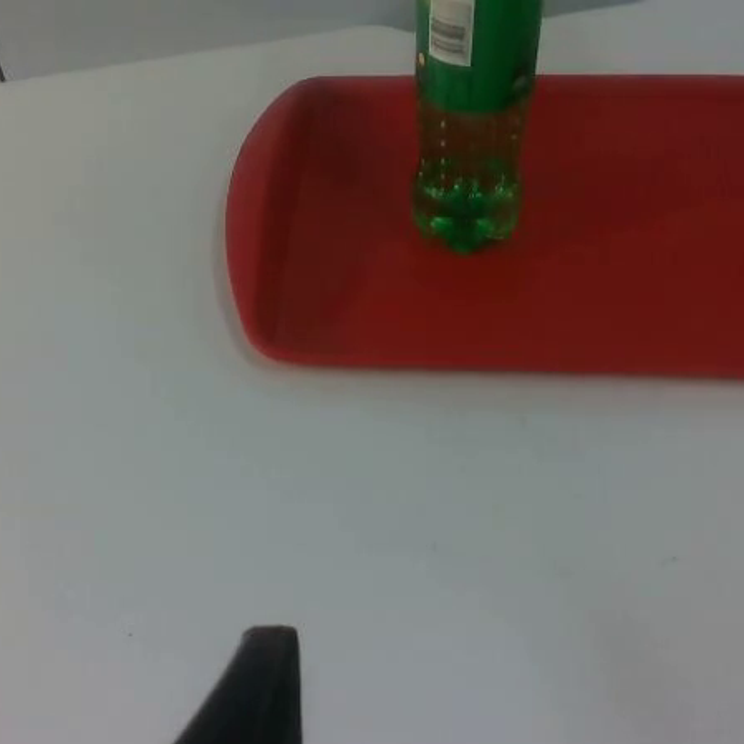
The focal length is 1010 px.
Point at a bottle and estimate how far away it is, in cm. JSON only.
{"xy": [476, 45], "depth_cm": 47.6}
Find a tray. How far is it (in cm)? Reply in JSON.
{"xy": [678, 247], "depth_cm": 57.1}
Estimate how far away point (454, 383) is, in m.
0.519
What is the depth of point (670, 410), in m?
0.502
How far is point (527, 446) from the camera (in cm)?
49.1
